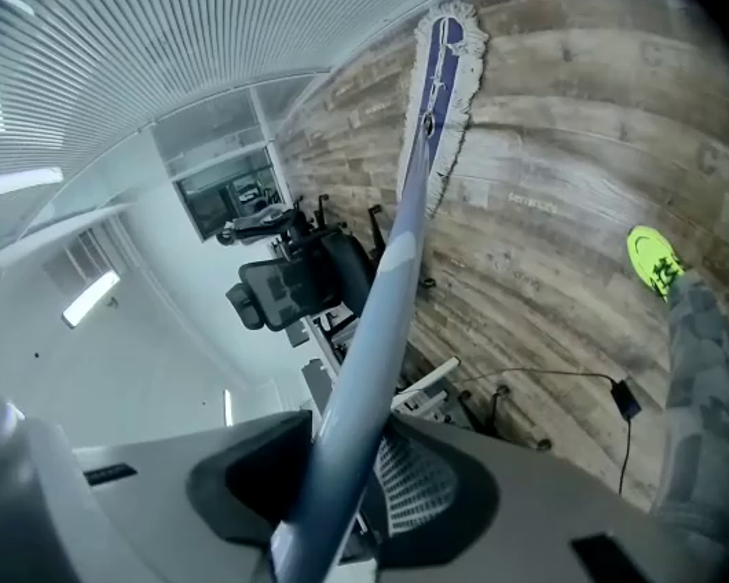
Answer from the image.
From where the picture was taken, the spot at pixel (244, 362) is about 170.8 inches away.
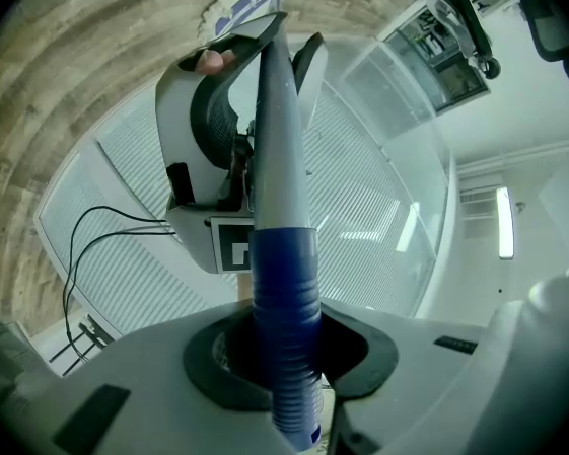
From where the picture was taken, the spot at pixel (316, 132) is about 28.1 inches away.
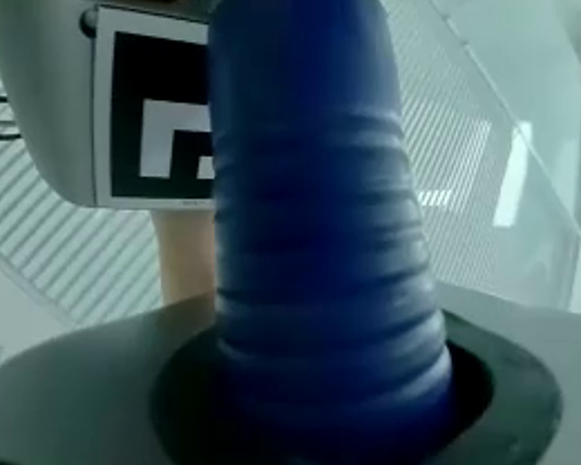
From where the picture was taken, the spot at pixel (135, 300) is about 20.8 inches away.
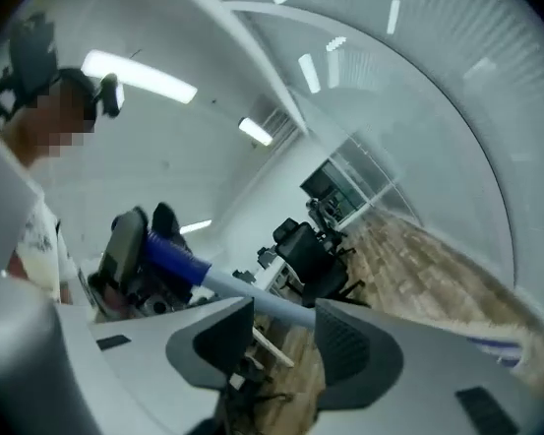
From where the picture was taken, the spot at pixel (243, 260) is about 211.9 inches away.
